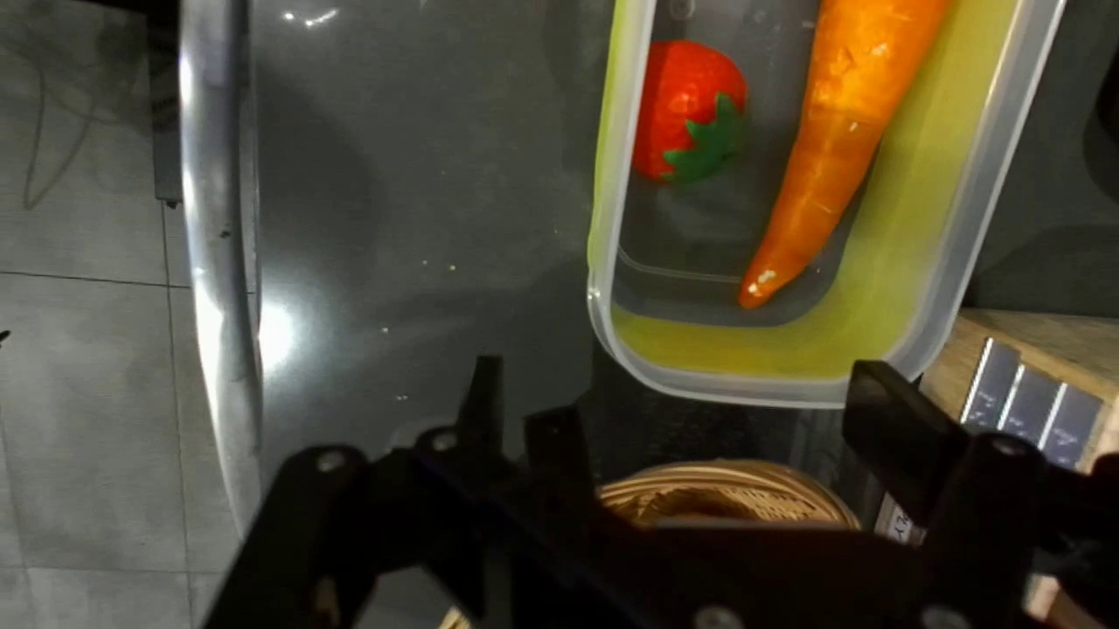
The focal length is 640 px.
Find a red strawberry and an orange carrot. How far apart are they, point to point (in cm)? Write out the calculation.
Red strawberry: pixel (686, 105), depth: about 18.9 cm
Orange carrot: pixel (839, 148), depth: about 21.3 cm
Difference across the image: about 5.6 cm
Depth difference = 21.3 - 18.9 = 2.4 cm
Distance = sqrt(difference across the image^2 + depth difference^2) = sqrt(5.6^2 + 2.4^2) = 6.1 cm
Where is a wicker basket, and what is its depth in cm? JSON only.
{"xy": [726, 481], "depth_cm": 21.0}
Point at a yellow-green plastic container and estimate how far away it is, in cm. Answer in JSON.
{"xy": [726, 354], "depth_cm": 22.2}
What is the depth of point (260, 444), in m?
0.268
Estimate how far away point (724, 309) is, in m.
0.255
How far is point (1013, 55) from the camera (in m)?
0.179
